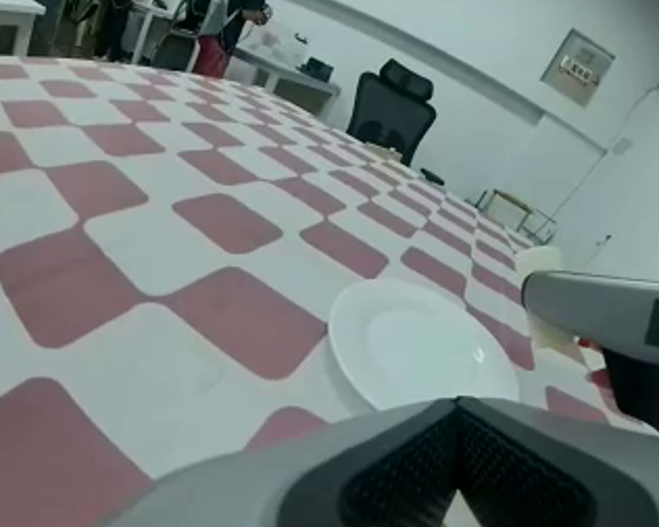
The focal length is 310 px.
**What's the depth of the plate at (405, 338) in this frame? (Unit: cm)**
23.2 cm.

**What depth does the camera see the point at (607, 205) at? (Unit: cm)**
162.1 cm.

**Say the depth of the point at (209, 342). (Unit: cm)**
17.9 cm.

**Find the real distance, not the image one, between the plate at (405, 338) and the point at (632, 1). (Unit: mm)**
3413 mm.

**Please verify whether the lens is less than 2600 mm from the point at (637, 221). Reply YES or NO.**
YES.

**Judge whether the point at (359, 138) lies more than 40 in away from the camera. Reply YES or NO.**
YES.

